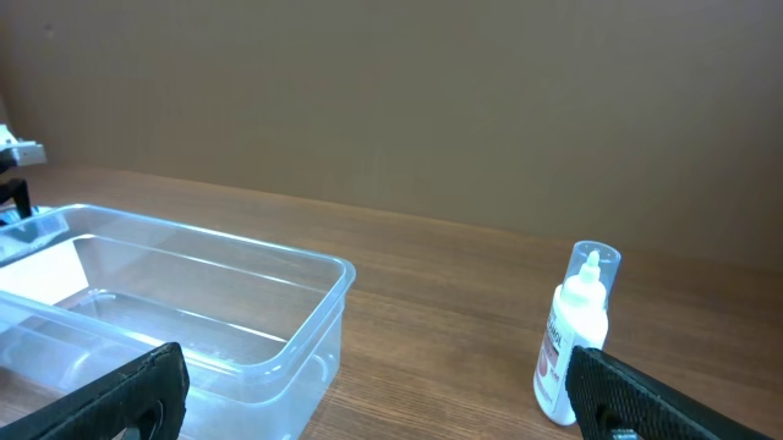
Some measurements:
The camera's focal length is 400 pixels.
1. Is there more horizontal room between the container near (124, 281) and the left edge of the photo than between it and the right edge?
No.
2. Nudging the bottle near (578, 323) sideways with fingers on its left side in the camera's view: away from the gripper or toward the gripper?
Away from the gripper.
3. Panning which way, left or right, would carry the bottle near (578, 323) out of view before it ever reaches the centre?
Left.
